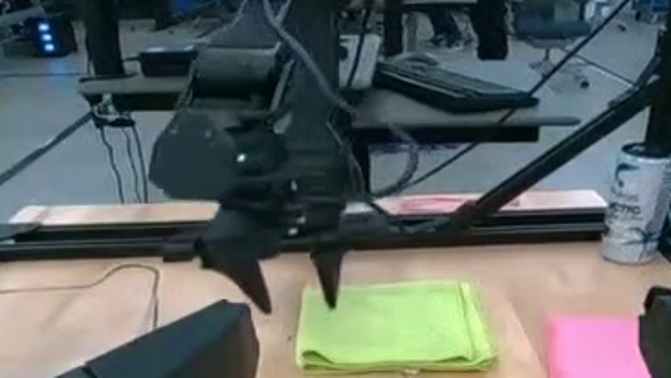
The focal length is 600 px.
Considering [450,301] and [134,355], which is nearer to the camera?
[134,355]

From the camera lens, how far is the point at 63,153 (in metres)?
3.09

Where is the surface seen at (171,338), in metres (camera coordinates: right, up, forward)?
(-0.023, -0.022, 0.086)

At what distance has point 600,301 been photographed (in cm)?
56.9

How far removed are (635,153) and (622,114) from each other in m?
0.05

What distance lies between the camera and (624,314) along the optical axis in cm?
54.7

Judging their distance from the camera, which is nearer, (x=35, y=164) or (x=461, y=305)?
(x=461, y=305)

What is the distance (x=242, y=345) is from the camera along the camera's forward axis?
9.9 cm

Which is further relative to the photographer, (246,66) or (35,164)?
(35,164)

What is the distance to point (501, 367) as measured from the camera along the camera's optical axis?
49.5 centimetres

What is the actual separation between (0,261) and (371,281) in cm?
42.5

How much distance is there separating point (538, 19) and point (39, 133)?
2.90 metres

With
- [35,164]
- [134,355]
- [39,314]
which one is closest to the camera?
[134,355]

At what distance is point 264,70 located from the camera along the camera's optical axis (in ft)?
1.42

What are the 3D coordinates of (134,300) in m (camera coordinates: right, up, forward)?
(-0.205, -0.114, 0.617)

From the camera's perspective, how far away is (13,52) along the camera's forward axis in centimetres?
444.8

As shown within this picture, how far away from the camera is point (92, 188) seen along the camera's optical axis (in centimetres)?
266.6

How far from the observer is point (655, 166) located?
584 mm

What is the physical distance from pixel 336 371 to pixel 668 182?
0.39 meters

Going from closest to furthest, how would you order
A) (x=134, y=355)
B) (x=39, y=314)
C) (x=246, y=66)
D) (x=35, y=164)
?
(x=134, y=355)
(x=246, y=66)
(x=39, y=314)
(x=35, y=164)

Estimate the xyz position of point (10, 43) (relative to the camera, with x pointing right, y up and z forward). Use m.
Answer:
(-2.314, 1.036, 4.429)

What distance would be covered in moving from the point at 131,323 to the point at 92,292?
0.08m

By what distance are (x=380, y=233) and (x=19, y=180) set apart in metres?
2.60
